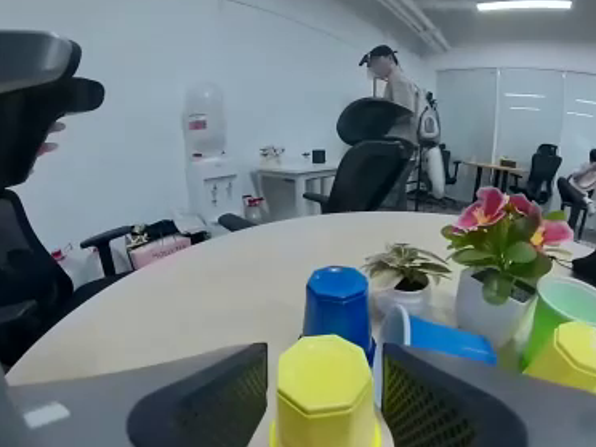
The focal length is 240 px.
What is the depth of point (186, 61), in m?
1.366
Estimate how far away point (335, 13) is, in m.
2.201
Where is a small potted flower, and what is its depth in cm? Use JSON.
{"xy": [502, 236], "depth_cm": 16.8}
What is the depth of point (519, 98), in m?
2.989
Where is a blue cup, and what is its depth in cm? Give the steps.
Location: (335, 290)
Endpoints: (305, 315), (369, 315)
Size in the image = 369 − 305 = 64 px
Actual size ≈ 4.9 cm
Distance from the camera = focal length × actual size / size in the image = 240 × 4.9 / 64 = 18.4 cm
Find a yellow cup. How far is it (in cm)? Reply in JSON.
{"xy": [324, 433], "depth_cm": 8.9}
